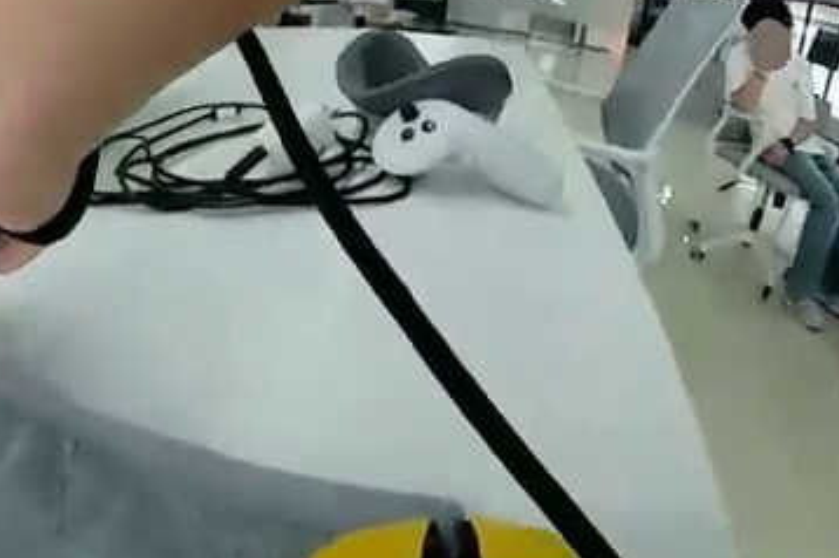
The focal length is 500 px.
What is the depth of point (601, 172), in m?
0.843
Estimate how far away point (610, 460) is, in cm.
16.8
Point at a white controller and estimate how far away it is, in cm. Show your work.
Pixel: (427, 134)
Edges: (380, 129), (554, 167)
Apparent span = √((554 − 380)² + (167 − 129)²) = 178 px
True span ≈ 12.5 cm
Distance from the camera = focal length × true span / apparent span = 500 × 12.5 / 178 = 35.1 cm
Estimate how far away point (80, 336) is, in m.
0.171
